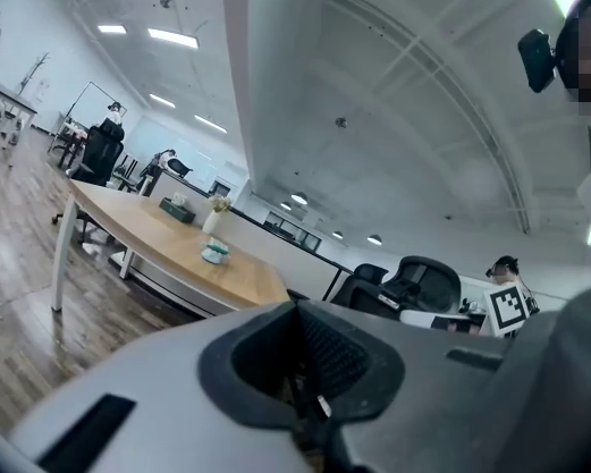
Operator: Judging by depth only, is point [163, 177] nearer to the viewer than point [418, 177]?
Robot: yep
Operator: Work out how far point [183, 261] is from the camera's viewpoint. In centimeters, please.
Robot: 56 cm
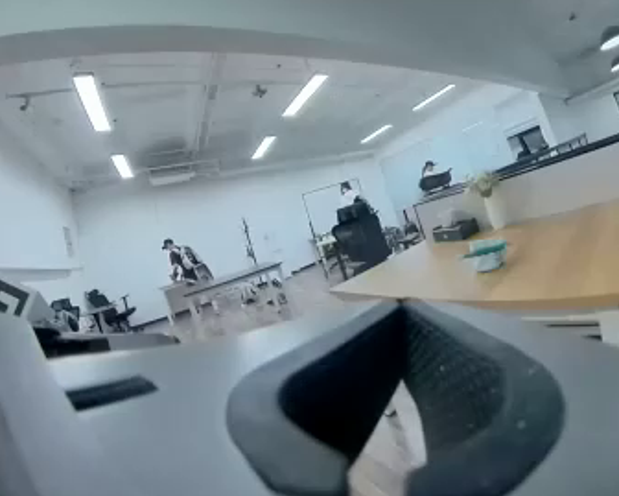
Operator: Judging by depth only, is point [485, 137] nearer to the viewer than point [181, 80]?
Robot: nope
Operator: Work out how far point [350, 47] is from the camera's viewpoint. In centimeters, please.
Robot: 150 cm
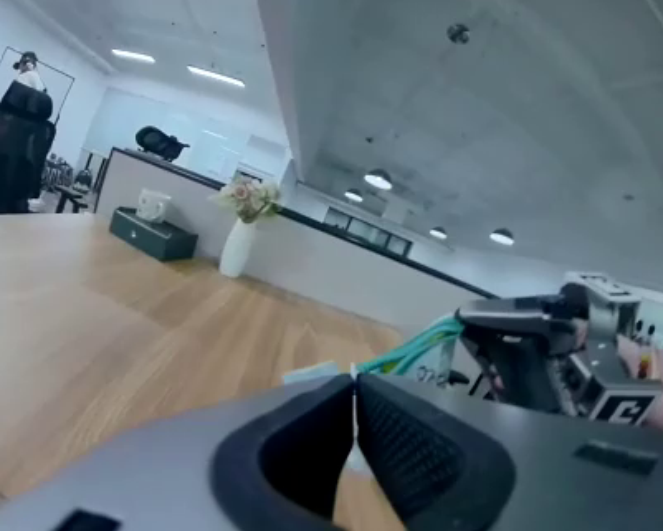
Operator: Judging by depth only, is point [559, 225] nearer to the viewer than point [255, 58]?
Robot: nope
Operator: Work out how far point [151, 396] is from the camera's viewpoint. In centimeters, please.
Robot: 23 cm
